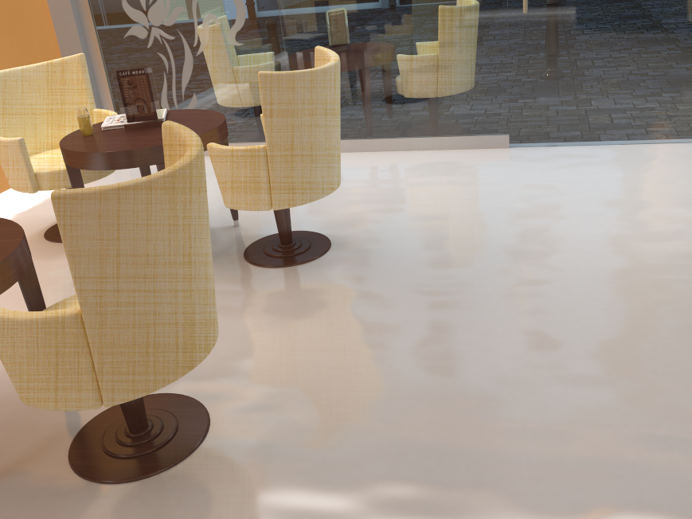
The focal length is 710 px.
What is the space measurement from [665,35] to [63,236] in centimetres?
421

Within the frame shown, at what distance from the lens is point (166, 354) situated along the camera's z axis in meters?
2.08

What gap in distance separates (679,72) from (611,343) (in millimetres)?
2797

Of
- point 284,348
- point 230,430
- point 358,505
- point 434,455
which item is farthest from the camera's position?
point 284,348

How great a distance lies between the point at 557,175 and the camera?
4.50m

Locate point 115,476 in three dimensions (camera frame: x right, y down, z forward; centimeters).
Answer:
(-74, 69, 230)

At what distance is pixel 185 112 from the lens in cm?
413

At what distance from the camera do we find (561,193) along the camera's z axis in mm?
4205

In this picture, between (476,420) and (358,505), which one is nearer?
(358,505)

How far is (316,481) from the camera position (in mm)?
2181

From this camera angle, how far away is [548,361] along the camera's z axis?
8.61ft

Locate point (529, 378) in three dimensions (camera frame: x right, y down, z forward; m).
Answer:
(0.67, 0.43, 2.54)

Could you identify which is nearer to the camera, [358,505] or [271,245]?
[358,505]

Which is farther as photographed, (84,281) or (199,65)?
(199,65)

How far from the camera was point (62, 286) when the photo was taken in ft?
12.2

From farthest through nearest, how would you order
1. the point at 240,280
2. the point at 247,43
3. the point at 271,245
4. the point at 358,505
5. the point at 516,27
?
1. the point at 247,43
2. the point at 516,27
3. the point at 271,245
4. the point at 240,280
5. the point at 358,505

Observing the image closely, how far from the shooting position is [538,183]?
4.40 metres

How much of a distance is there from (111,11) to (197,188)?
4.08 m

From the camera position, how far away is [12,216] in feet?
16.0

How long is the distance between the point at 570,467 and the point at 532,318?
897mm

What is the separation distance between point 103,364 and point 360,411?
0.91 meters

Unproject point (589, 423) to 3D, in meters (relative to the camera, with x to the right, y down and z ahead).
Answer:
(0.79, 0.53, 2.28)

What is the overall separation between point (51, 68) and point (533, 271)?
3203 mm
